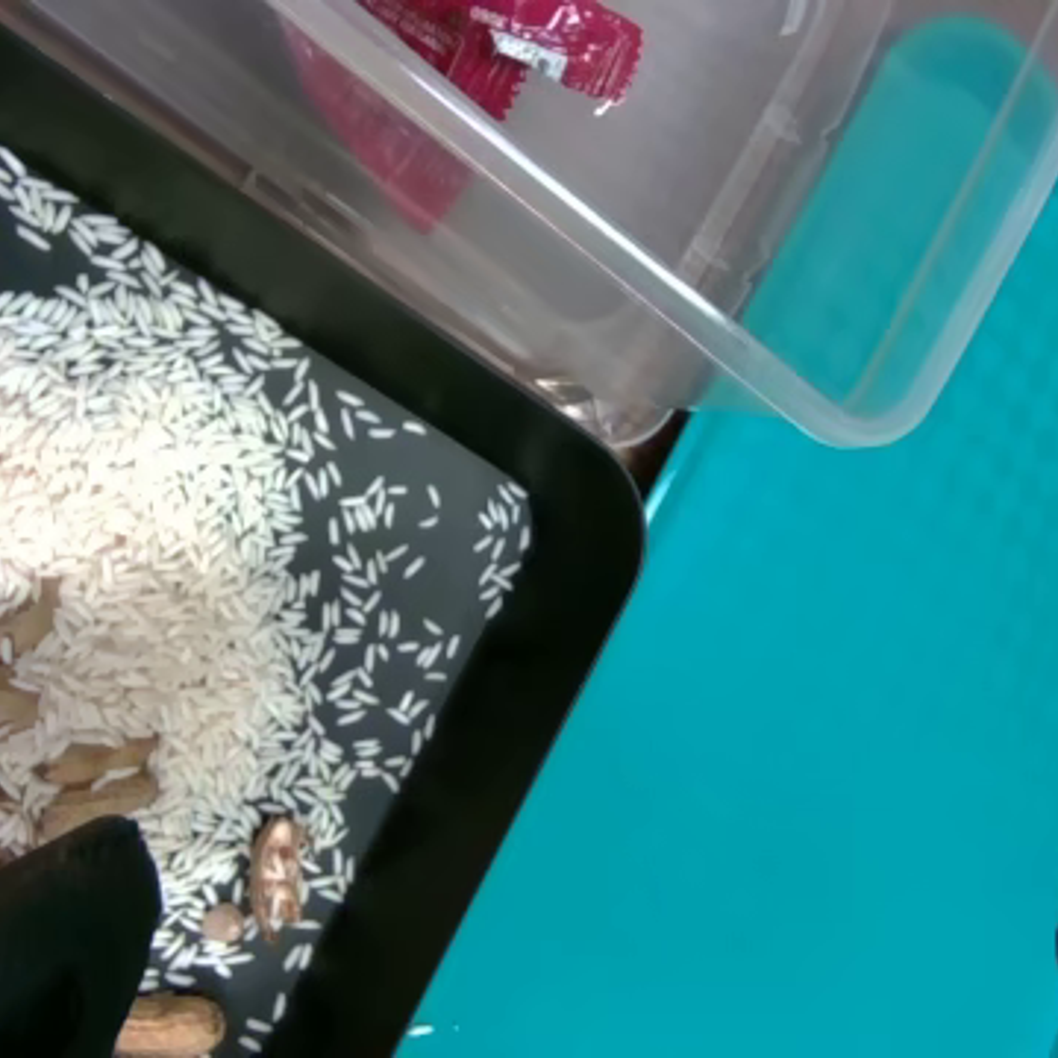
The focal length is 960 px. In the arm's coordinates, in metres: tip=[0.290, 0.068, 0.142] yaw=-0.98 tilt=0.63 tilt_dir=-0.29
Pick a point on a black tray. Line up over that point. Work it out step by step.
Black tray: at (415, 871)
Where the gripper would land: (300, 632)
Gap right in the picture ≈ 0.025 m
Gap up in the picture ≈ -0.059 m
Picture right, in the arm's axes = (cos(yaw), sin(yaw)) = (cos(-0.98), sin(-0.98)) = (0.557, -0.830)
Picture up, in the arm's axes = (-sin(yaw), cos(yaw)) = (0.830, 0.557)
Move = gap right × picture right + gap up × picture up = 0.025 × (0.557, -0.830) + (-0.059) × (0.830, 0.557) = (-0.035, -0.054) m
Target = tip + move = (0.290, 0.068) + (-0.035, -0.054) = (0.255, 0.014) m
Distance to move = √((-0.035)² + (-0.054)²) = 0.064 m
Lined up before moving (within 0.02 m)? 0.064 ≥ 0.02, so no
